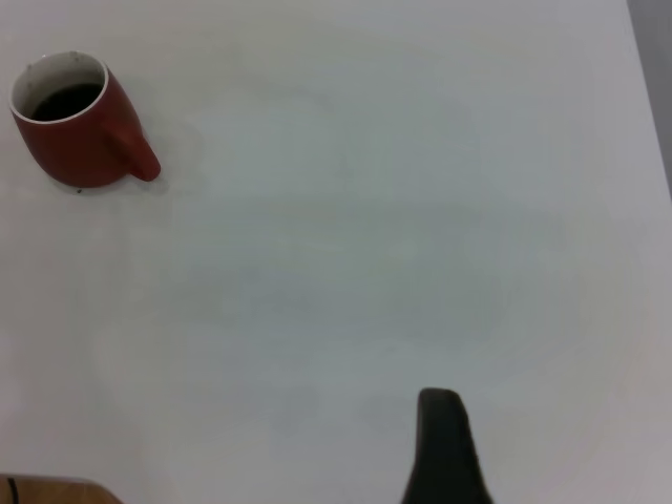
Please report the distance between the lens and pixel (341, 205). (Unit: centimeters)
Looks like 56.8 cm.
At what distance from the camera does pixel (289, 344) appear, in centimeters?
50.5 cm or so.
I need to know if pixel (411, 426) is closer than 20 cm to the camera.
No.
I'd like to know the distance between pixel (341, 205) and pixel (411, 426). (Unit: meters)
approx 0.202 m
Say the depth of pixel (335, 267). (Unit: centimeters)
Pixel (335, 267) sits about 53.8 cm away.
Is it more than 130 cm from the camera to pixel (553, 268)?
No.
